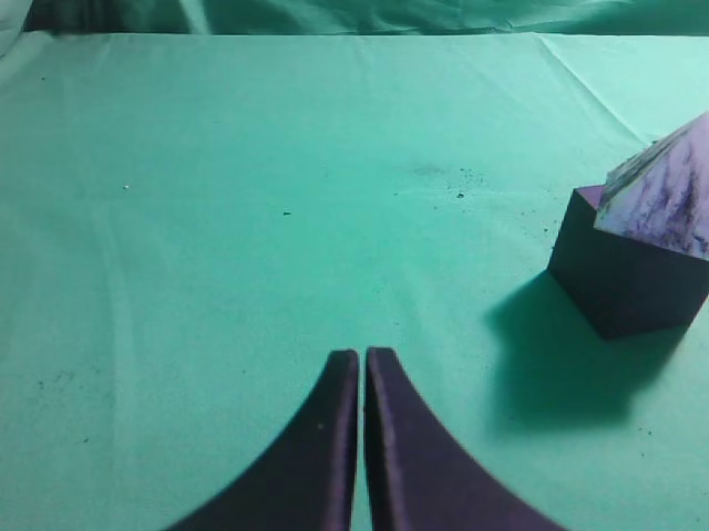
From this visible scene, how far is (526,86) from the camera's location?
571 millimetres

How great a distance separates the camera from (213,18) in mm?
684

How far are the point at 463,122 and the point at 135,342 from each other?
1.141ft

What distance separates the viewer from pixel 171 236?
374 millimetres

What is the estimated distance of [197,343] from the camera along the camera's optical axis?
30.0 centimetres

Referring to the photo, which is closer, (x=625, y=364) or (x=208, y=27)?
(x=625, y=364)

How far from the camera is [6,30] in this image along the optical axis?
60.2 centimetres

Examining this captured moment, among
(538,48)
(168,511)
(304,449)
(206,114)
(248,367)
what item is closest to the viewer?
(304,449)

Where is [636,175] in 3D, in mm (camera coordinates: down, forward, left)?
(-35, 267, -137)

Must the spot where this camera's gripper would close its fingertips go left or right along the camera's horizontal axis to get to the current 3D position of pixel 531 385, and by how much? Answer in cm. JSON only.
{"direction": "right", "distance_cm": 8.8}

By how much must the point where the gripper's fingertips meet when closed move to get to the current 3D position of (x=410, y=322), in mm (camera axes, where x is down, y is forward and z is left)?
(12, 193, -30)

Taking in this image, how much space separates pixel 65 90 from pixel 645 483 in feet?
1.867

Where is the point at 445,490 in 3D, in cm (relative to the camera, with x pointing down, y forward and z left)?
(3.0, 6.8, -1.1)

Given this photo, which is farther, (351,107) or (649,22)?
(649,22)

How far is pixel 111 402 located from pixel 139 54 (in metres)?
0.465

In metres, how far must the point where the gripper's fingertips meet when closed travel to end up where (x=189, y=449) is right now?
0.163

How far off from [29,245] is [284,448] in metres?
0.351

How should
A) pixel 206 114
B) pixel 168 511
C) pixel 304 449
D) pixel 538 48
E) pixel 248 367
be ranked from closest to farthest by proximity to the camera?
pixel 304 449
pixel 168 511
pixel 248 367
pixel 206 114
pixel 538 48

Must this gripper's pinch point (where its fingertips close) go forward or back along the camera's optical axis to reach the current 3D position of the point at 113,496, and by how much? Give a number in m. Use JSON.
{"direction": "forward", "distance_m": 0.113}

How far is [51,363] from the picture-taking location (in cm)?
28.9

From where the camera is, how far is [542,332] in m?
0.309

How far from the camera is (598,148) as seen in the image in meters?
0.477

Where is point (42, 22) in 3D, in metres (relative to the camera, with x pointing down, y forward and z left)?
(-0.274, 0.670, 0.380)

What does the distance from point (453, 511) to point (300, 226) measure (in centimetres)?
32.9

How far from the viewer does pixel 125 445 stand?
0.252 m

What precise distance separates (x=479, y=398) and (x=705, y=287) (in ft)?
0.450

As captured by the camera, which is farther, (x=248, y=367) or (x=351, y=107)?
(x=351, y=107)
